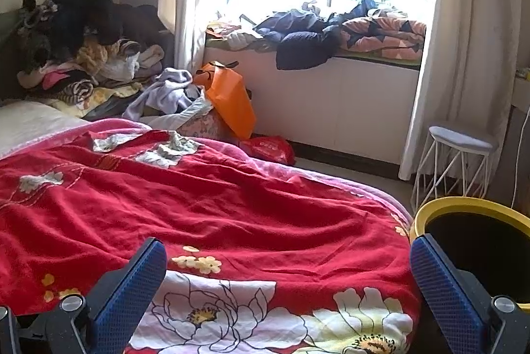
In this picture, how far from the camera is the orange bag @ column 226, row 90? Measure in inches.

62.7 in.

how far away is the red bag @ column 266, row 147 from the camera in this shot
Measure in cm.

170.0 cm.

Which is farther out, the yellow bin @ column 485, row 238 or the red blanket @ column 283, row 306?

The yellow bin.

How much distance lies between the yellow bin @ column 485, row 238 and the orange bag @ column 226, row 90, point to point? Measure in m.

1.437 m.

